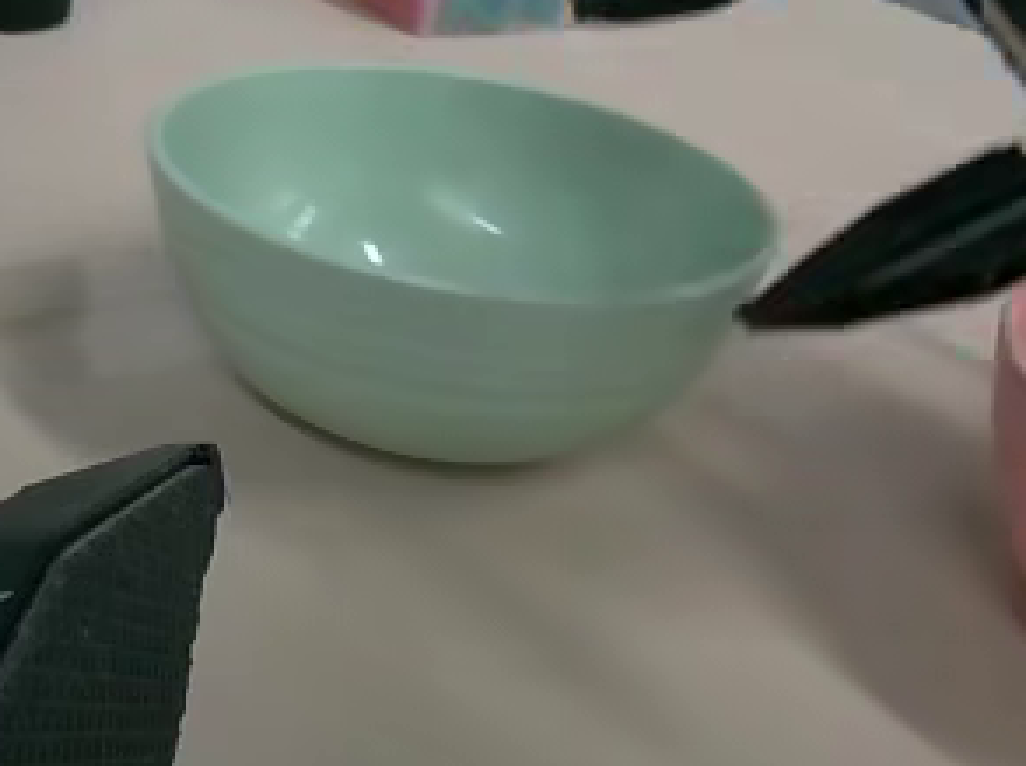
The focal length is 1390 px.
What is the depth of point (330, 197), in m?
0.350
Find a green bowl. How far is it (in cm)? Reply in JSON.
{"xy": [453, 246], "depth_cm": 36.4}
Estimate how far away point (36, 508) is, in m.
0.082
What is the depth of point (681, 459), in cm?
31.5
